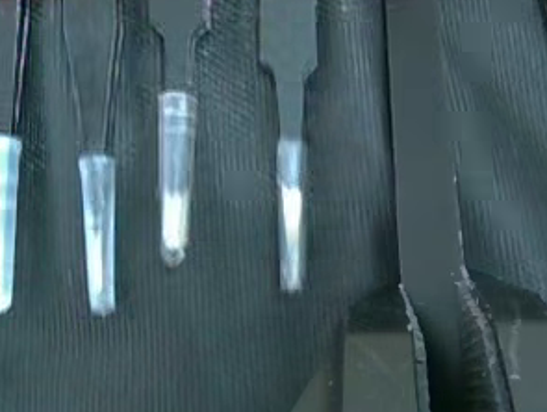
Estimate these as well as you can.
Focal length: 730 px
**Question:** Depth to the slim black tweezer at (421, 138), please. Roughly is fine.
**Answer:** Seen from the camera, the slim black tweezer at (421, 138) lies at a depth of 11 cm.

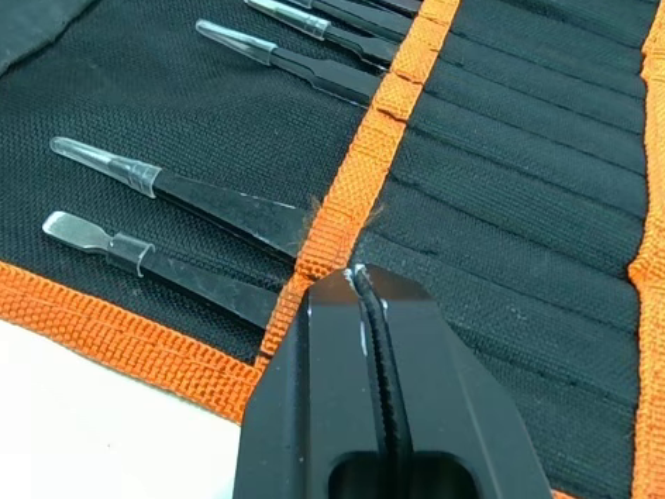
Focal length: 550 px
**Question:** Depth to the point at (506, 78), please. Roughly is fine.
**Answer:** Seen from the camera, the point at (506, 78) lies at a depth of 15 cm.

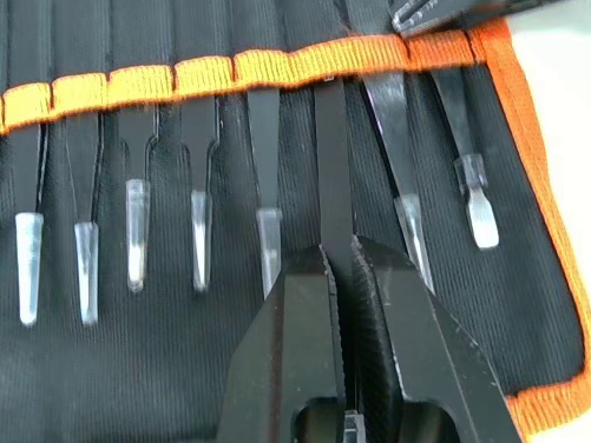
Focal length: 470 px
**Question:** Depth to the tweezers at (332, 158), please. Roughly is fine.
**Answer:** Seen from the camera, the tweezers at (332, 158) lies at a depth of 12 cm.

